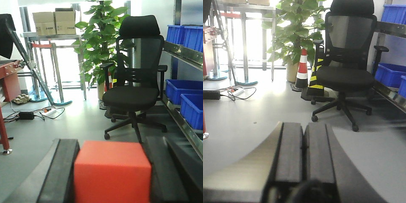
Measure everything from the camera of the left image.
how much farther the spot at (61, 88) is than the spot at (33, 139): 0.80m
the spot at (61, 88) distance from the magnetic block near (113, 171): 2.90m
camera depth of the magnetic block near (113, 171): 0.08m
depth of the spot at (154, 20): 1.91m
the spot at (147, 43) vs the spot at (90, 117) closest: The spot at (147, 43)
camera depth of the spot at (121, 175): 0.08m
